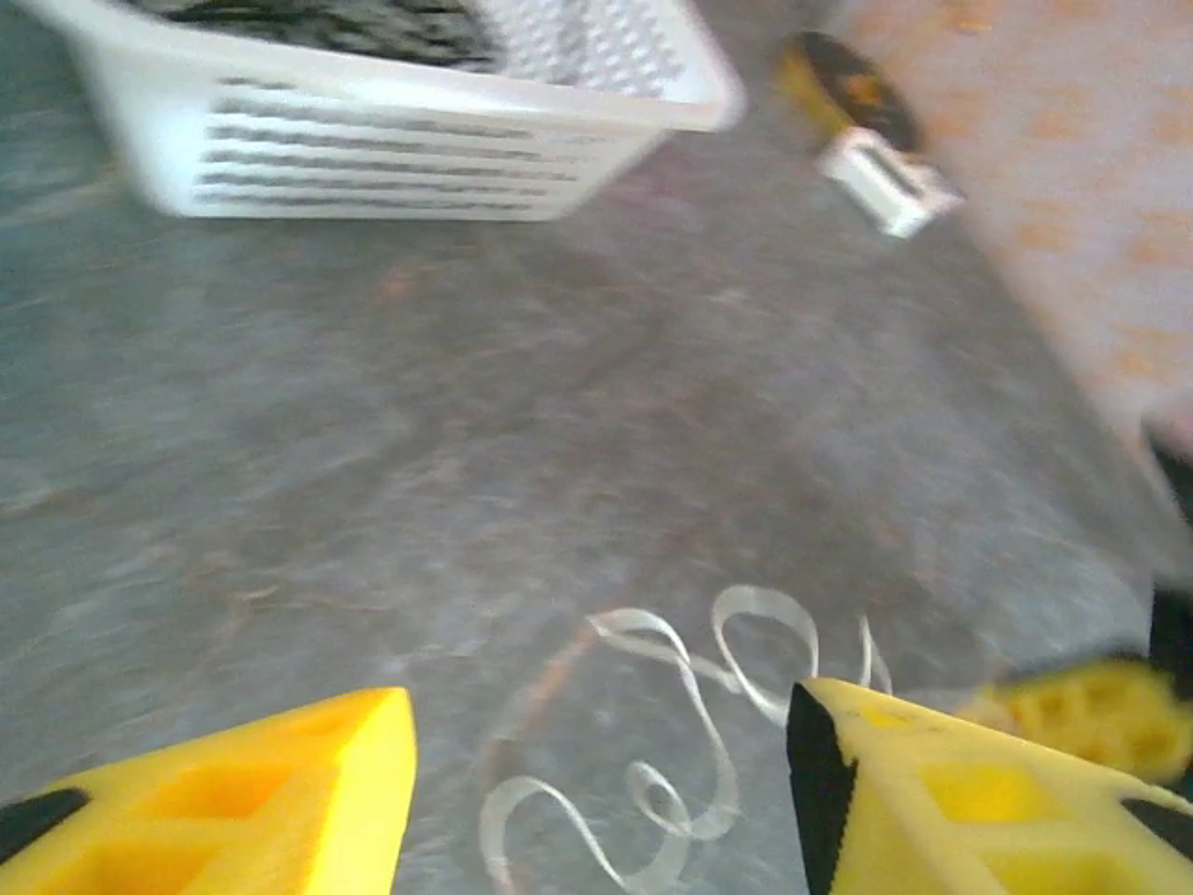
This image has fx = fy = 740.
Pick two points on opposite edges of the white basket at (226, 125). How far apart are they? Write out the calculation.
Physical size ≈ 24.2 cm
Opposite edges: (99, 110), (739, 110)
Apparent size = 739 − 99 = 640 px
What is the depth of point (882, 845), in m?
0.063
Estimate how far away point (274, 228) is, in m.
0.303
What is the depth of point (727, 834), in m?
0.269
